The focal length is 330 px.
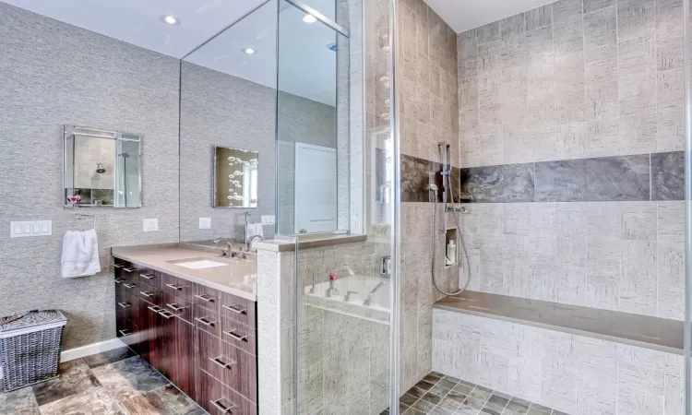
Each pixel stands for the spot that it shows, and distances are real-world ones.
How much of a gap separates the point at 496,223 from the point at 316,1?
2.21 metres

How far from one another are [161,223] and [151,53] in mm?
1589

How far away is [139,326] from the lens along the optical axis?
2596 mm

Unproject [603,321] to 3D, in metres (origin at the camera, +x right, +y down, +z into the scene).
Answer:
(1.72, 0.76, 2.23)

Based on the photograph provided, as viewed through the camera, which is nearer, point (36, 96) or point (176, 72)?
point (36, 96)

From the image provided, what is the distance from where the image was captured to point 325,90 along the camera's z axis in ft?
6.92

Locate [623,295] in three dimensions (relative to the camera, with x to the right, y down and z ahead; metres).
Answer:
(1.96, 0.62, 2.36)

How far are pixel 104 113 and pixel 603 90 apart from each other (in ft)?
13.0

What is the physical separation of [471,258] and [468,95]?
1.48 metres

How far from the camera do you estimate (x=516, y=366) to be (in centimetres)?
231

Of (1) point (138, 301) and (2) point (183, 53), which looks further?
(2) point (183, 53)

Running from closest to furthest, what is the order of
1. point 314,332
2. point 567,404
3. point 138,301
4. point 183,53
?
1. point 314,332
2. point 567,404
3. point 138,301
4. point 183,53

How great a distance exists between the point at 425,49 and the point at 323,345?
225 centimetres

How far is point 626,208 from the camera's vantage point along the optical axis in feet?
7.73

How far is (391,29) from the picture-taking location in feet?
6.80

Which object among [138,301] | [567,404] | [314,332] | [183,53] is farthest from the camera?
[183,53]

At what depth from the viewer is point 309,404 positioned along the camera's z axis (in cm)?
169

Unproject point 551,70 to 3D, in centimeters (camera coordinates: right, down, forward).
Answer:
(163, -108, 264)

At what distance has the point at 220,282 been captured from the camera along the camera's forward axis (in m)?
1.84

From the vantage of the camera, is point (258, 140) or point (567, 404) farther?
point (258, 140)

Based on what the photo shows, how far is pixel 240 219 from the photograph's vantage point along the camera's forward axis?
2.91m

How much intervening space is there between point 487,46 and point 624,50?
3.19ft

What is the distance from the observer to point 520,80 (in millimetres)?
2777
